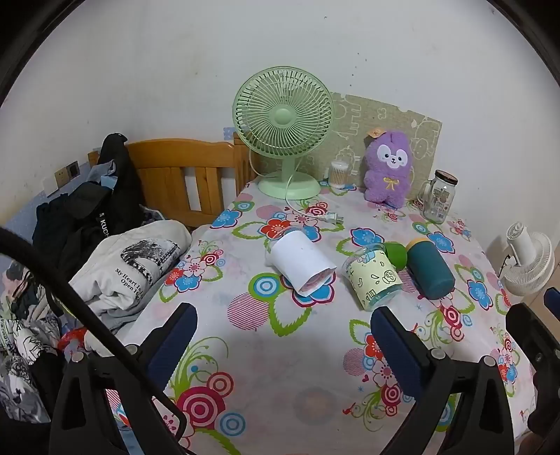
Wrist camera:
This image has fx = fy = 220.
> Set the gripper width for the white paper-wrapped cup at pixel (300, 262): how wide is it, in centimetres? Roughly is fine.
6 centimetres.
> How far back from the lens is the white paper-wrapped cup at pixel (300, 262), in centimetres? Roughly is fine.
28 centimetres.
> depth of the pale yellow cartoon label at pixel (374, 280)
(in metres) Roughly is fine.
0.26 metres.
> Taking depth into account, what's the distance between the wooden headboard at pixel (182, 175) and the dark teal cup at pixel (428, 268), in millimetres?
819 millimetres.
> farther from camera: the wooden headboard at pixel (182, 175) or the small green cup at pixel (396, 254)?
The wooden headboard.
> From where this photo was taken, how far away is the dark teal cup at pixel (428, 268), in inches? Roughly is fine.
11 inches.
